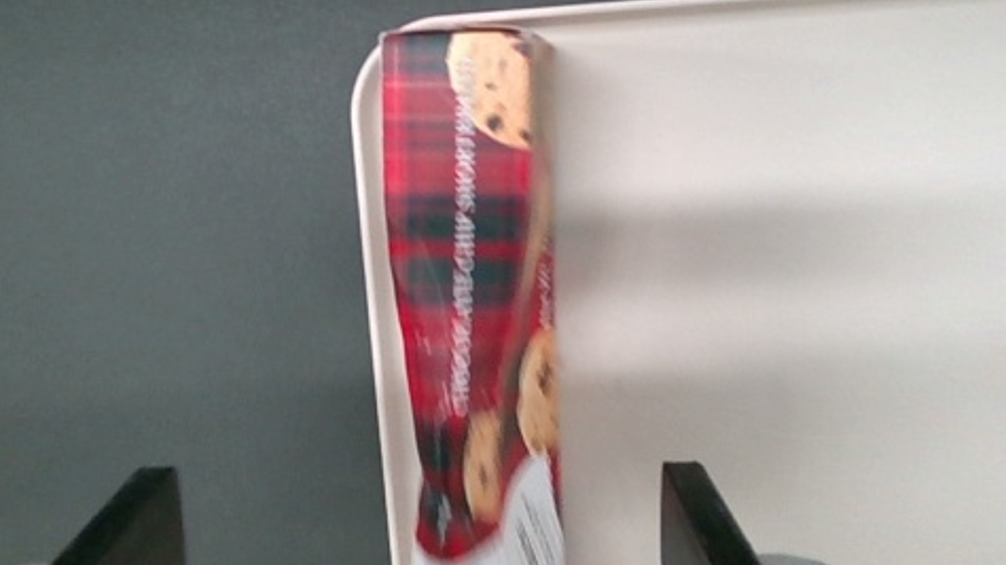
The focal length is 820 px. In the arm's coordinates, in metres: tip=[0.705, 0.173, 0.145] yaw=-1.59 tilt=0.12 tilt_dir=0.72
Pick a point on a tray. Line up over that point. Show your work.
Tray: pixel (854, 320)
Where the gripper would land: (445, 387)
Error right in the image ≈ 0.137 m
Error up in the image ≈ 0.000 m
Image right, in the arm's axes = (cos(yaw), sin(yaw)) = (cos(-1.59), sin(-1.59)) = (-0.019, -1.000)
Image up, in the arm's axes = (-sin(yaw), cos(yaw)) = (1.000, -0.019)
Move = error right * image right + error up * image up = 0.137 * (-0.019, -1.000) + 0.000 * (1.000, -0.019) = (-0.003, -0.137) m
Target = tip + move = (0.705, 0.173) + (-0.003, -0.137) = (0.702, 0.036) m
Distance to move = sqrt((-0.003)^2 + (-0.137)^2) = 0.137 m
Lined up already (within 0.02 m)? 0.137 >= 0.02, so no
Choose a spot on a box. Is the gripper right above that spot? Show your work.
Box: pixel (471, 280)
Where the gripper would land: (445, 387)
Error right in the image ≈ 0.007 m
Error up in the image ≈ 0.028 m
Image right, in the arm's axes = (cos(yaw), sin(yaw)) = (cos(-1.59), sin(-1.59)) = (-0.019, -1.000)
Image up, in the arm's axes = (-sin(yaw), cos(yaw)) = (1.000, -0.019)
Move = error right * image right + error up * image up = 0.007 * (-0.019, -1.000) + 0.028 * (1.000, -0.019) = (0.028, -0.008) m
Target = tip + move = (0.705, 0.173) + (0.028, -0.008) = (0.733, 0.165) m
Distance to move = sqrt(0.028^2 + (-0.008)^2) = 0.029 m
Lined up (within 0.02 m)? 0.029 >= 0.02, so no
